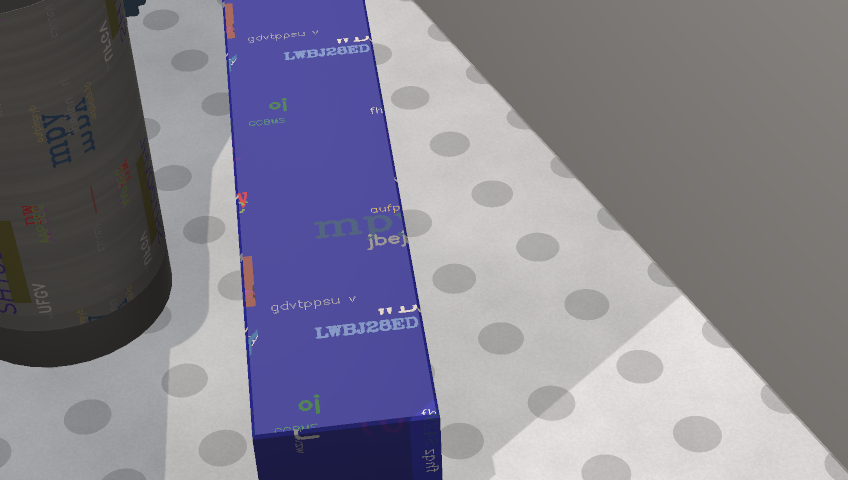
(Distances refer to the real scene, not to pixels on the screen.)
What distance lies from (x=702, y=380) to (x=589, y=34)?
1.998 ft

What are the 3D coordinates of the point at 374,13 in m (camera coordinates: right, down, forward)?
(-0.018, -0.083, 0.625)

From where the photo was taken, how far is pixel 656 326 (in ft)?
1.64

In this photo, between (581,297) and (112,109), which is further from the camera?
(581,297)

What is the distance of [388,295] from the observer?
0.46m

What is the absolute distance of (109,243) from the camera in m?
0.48

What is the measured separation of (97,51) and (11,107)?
0.03 m

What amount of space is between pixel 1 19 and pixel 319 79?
0.436ft

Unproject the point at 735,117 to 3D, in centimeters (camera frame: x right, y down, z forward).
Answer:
(17.2, -6.8, 94.1)

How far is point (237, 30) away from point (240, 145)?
0.196 feet

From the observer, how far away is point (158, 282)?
0.51 m

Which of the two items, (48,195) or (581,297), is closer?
(48,195)

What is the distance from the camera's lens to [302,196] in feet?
1.60

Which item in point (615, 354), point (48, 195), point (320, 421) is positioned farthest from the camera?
point (615, 354)

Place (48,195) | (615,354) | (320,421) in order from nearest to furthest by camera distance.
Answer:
(320,421), (48,195), (615,354)

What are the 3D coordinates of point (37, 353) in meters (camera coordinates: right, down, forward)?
(-0.111, 0.033, 0.492)

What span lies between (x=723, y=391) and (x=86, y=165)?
0.19 meters

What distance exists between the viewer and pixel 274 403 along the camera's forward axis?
16.86 inches

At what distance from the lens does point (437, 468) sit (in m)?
0.44

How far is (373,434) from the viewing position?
1.393ft

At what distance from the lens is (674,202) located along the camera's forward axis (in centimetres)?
103.9

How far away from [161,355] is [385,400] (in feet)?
0.32

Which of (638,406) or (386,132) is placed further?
(386,132)
